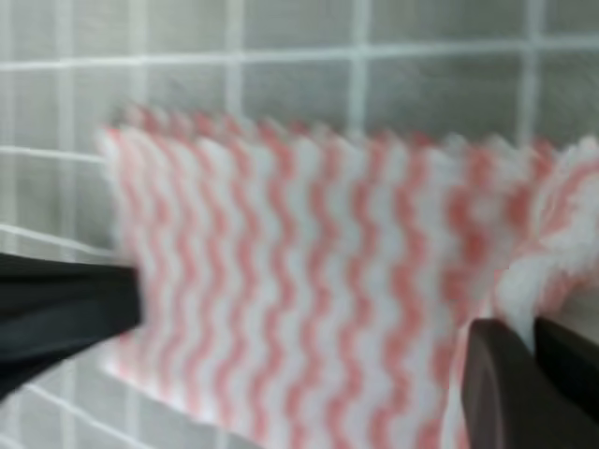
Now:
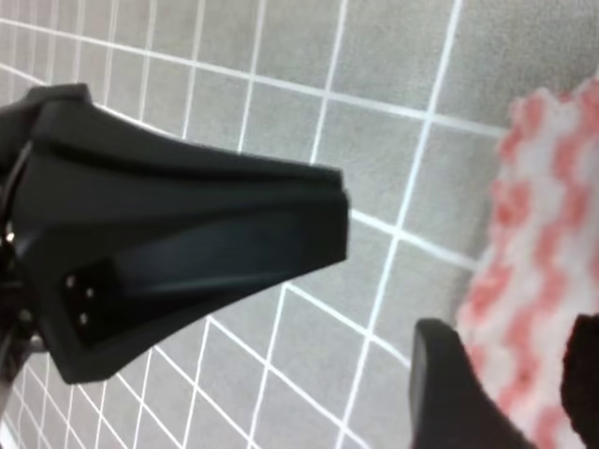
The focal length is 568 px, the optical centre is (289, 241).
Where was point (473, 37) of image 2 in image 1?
[81, 97]
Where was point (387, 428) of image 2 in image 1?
[90, 395]
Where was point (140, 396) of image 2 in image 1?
out of view
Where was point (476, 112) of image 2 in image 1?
[93, 147]
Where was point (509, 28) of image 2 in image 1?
[97, 89]
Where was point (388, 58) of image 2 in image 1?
[40, 117]
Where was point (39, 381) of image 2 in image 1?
out of view
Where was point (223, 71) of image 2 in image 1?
out of view
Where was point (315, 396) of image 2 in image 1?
[45, 390]
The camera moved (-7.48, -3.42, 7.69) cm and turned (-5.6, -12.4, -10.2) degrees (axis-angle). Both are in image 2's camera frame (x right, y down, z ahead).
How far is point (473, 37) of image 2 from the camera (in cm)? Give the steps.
Match in image 1: (81, 97)
Lens distortion: small
Without the rotation = (81, 97) rotated by (5.6, 12.4, 10.2) degrees = (240, 21)
Disparity in x = 240 - 473 = -233 px
Pixels from centre = 240 - 289 = -49 px
Depth = (focal length * move right - pixels from centre * move ahead) / disparity = (568 * (-7.48) - (-49) * 7.69) / (-233) = (-4248.64 - (-376.81)) / (-233) = -3871.83 / (-233) = 16.6 cm
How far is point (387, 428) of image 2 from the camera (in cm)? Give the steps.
Match in image 1: (90, 395)
Lens distortion: small
Without the rotation = (90, 395) rotated by (5.6, 12.4, 10.2) degrees = (205, 306)
Disparity in x = 205 - 387 = -182 px
Pixels from centre = 205 - 289 = -84 px
Depth = (focal length * move right - pixels from centre * move ahead) / disparity = (568 * (-7.48) - (-84) * 7.69) / (-182) = (-4248.64 - (-645.96)) / (-182) = -3602.68 / (-182) = 19.8 cm
